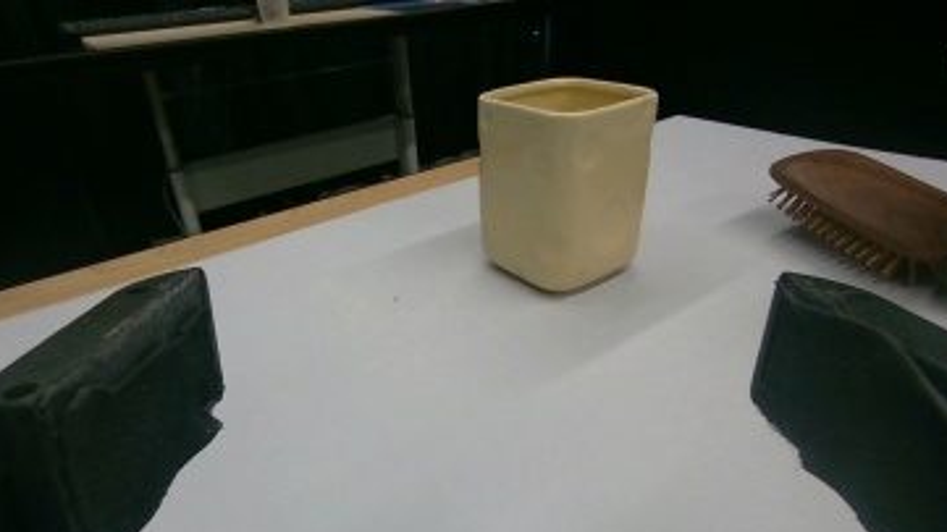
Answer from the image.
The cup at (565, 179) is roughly 10.0 cm across.
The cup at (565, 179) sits 30.5 cm from the camera.
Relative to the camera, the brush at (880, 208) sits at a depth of 34.9 cm.
